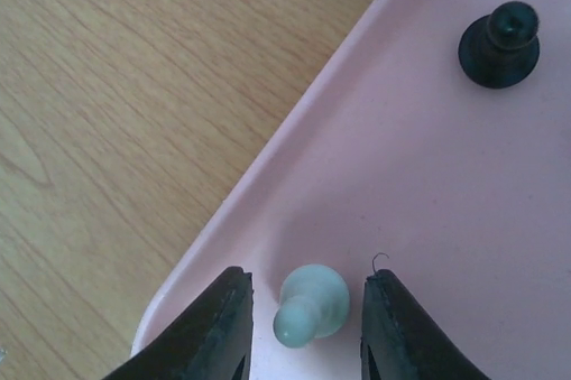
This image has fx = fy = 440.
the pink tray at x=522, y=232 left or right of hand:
Right.
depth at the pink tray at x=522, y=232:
9.0 centimeters.
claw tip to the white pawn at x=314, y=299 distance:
0.5 centimeters.
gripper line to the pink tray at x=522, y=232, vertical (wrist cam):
1.5 centimeters up.
